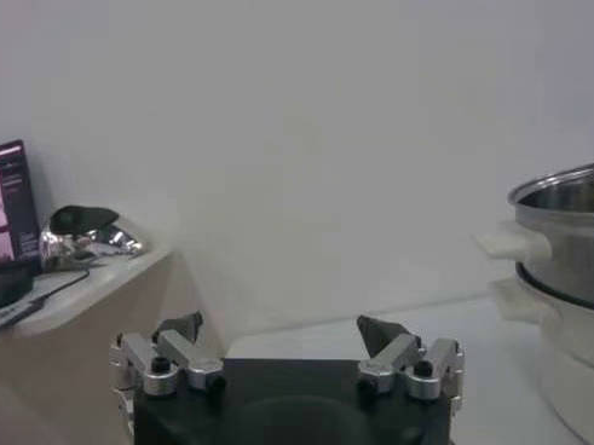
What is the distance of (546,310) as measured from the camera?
34.1cm

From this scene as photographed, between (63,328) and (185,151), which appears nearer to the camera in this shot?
(185,151)

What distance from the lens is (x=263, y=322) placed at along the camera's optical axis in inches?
29.88

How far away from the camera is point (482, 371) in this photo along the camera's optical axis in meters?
0.511

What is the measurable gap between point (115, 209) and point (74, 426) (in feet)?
1.689

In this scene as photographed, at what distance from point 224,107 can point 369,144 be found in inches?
10.21

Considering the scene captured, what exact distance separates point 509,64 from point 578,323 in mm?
471

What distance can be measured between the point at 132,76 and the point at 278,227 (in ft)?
1.247

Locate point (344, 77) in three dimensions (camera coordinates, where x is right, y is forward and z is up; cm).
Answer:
(7.7, 66.6, 23.9)

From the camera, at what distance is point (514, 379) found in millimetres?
486

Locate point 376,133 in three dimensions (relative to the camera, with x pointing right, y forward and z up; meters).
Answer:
(0.132, 0.679, 0.148)

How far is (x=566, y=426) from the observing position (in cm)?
39.8

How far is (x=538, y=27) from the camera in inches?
24.71

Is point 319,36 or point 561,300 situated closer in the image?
point 561,300

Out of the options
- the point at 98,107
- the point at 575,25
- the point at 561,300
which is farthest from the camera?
the point at 98,107

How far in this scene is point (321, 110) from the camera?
0.679 metres

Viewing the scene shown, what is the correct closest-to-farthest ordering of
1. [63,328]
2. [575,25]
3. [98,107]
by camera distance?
1. [575,25]
2. [98,107]
3. [63,328]

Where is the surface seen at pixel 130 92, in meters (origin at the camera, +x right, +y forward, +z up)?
(-0.304, 0.701, 0.236)

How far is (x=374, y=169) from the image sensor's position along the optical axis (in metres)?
0.690

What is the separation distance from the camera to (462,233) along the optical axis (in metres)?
0.695

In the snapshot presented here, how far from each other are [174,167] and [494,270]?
588 millimetres

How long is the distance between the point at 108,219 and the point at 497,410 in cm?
62.4

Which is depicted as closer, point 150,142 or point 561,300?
point 561,300
